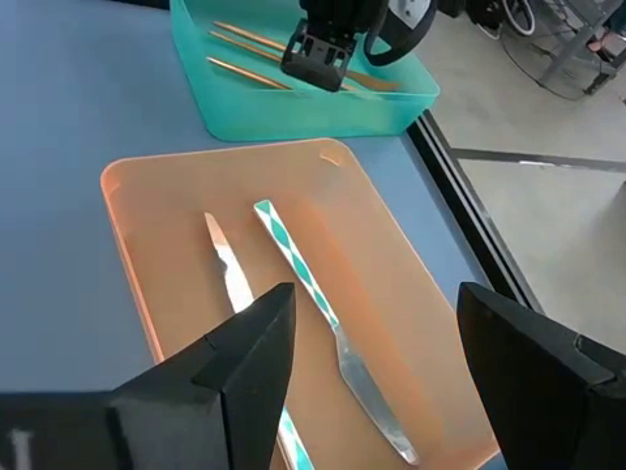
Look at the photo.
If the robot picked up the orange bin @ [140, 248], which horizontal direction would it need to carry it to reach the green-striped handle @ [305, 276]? Right
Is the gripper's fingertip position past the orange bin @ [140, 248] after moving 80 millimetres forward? No
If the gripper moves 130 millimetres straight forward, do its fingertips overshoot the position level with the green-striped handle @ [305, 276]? No
